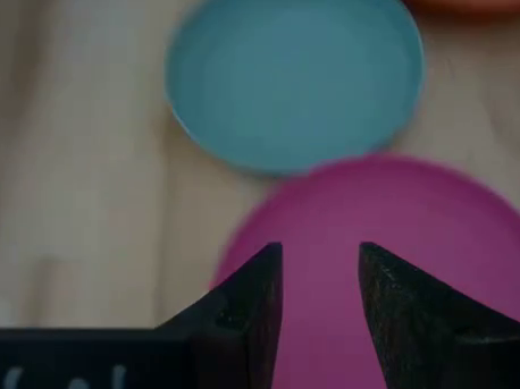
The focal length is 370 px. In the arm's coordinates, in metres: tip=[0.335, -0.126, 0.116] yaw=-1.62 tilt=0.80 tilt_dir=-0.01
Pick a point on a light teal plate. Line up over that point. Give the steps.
Light teal plate: at (294, 72)
Going straight down, the gripper lands at: (319, 319)
Offset right in the picture ≈ -0.013 m
Offset up in the picture ≈ 0.180 m
Picture right, in the arm's axes = (cos(yaw), sin(yaw)) = (cos(-1.62), sin(-1.62)) = (-0.049, -0.999)
Picture up, in the arm's axes = (-sin(yaw), cos(yaw)) = (0.999, -0.049)
Move = offset right * picture right + offset up * picture up = -0.013 * (-0.049, -0.999) + 0.180 * (0.999, -0.049) = (0.180, 0.004) m
Goal = tip + move = (0.335, -0.126) + (0.180, 0.004) = (0.515, -0.122) m
Length of the move = sqrt(0.180^2 + 0.004^2) = 0.180 m
Already lined up (within 0.02 m)? 0.180 >= 0.02, so no
